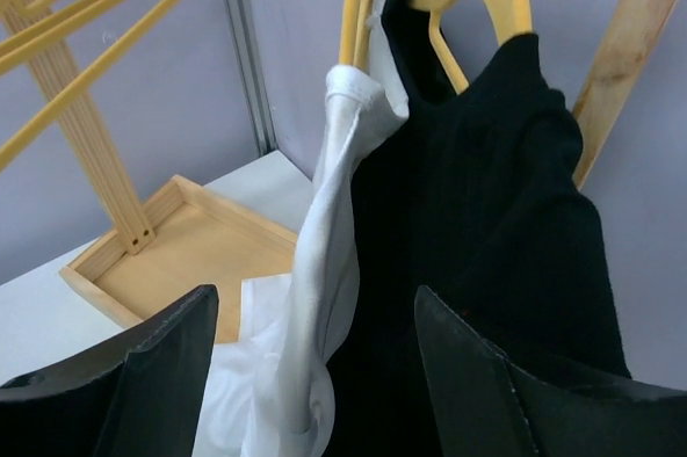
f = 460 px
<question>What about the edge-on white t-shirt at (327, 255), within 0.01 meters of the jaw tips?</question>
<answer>No.</answer>
